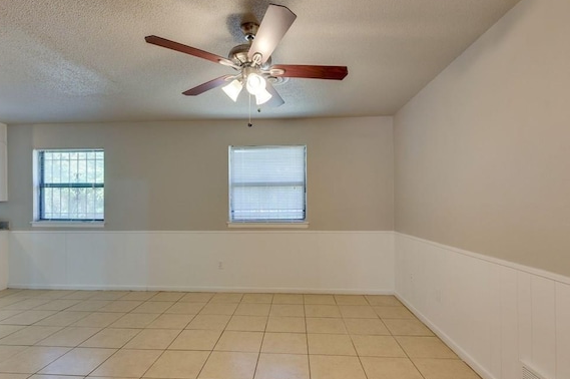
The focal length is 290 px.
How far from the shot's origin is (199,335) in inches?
103

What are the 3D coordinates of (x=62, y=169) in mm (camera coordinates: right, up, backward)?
(-3246, 281, -4104)

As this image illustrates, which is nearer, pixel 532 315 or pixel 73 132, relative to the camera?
pixel 532 315

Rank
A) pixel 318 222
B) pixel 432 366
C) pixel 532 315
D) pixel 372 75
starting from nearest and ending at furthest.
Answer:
1. pixel 532 315
2. pixel 432 366
3. pixel 372 75
4. pixel 318 222

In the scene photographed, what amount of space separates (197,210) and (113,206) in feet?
3.95

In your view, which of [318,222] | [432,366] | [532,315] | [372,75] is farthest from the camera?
[318,222]

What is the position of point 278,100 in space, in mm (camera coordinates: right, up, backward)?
(-52, 709, -2350)

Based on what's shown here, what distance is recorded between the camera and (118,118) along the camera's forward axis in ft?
12.6

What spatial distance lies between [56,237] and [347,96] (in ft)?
14.2

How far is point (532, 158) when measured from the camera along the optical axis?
1.62 metres

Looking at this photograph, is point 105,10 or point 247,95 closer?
point 105,10

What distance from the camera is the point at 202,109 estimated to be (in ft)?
11.5

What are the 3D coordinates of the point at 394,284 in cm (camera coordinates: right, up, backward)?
(143, -125, -383)

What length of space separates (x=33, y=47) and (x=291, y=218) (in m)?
3.07

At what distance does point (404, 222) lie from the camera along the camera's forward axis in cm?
351

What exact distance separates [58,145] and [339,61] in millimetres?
4060

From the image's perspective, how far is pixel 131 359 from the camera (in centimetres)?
219

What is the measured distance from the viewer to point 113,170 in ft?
13.1

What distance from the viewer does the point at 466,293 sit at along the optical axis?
2225mm

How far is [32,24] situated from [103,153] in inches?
98.5

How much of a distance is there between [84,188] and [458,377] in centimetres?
475

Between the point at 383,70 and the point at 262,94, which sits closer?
the point at 262,94

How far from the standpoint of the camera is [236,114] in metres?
3.74
